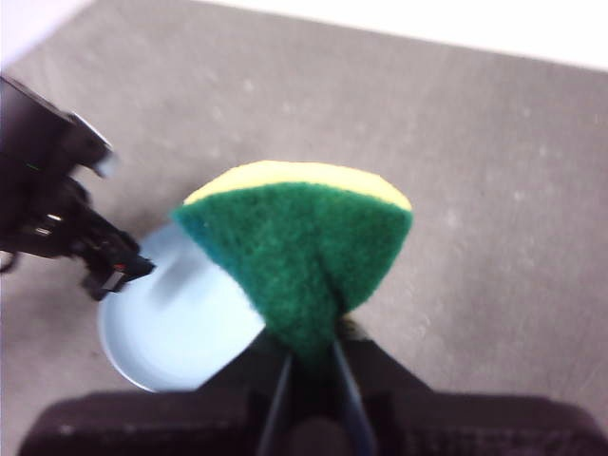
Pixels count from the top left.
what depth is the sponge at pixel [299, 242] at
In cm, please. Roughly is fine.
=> That's 10 centimeters.
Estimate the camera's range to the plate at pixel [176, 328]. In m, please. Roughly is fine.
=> Close to 0.43 meters.
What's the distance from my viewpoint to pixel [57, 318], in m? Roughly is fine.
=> It's about 0.46 meters away.
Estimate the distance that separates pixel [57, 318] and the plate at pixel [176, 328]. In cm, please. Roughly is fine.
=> Close to 14 centimeters.
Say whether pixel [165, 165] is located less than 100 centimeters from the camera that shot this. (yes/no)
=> yes
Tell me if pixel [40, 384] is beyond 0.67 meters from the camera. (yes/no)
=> no
